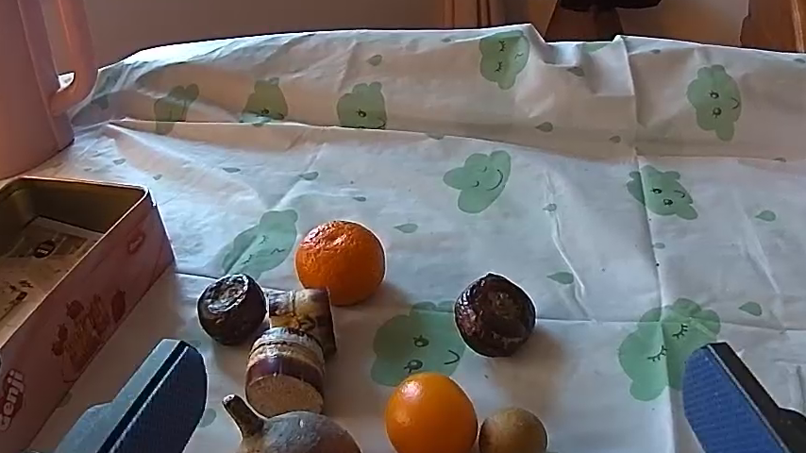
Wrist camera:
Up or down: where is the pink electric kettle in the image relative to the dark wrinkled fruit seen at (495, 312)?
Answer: up
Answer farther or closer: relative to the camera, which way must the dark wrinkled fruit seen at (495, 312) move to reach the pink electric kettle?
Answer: farther
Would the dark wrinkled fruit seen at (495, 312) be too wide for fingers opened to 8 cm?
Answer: No.
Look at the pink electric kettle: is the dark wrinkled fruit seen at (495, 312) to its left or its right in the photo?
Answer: right
